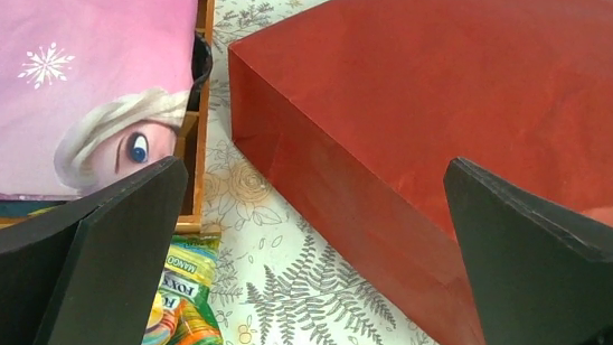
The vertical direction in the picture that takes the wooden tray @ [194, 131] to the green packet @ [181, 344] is down.
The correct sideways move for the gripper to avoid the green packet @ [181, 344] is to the right.
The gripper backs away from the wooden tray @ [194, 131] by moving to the right.
